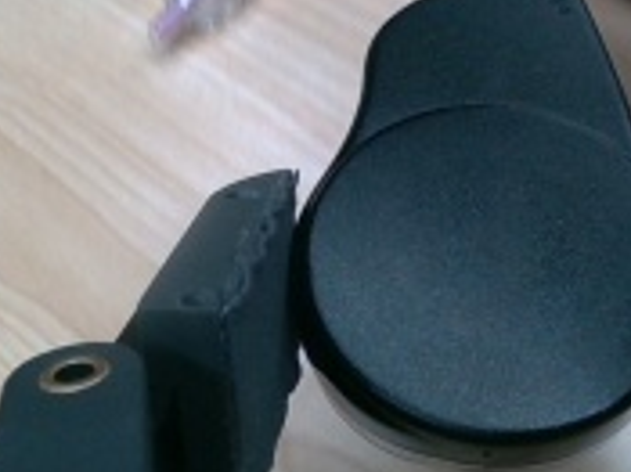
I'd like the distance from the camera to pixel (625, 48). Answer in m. 0.17 meters
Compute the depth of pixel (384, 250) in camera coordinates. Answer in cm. 9 centimeters
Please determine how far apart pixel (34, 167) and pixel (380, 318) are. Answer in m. 0.12 meters
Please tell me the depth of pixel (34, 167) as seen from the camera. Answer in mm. 184 millimeters
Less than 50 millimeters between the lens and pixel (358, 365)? no
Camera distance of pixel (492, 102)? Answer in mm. 99 millimeters
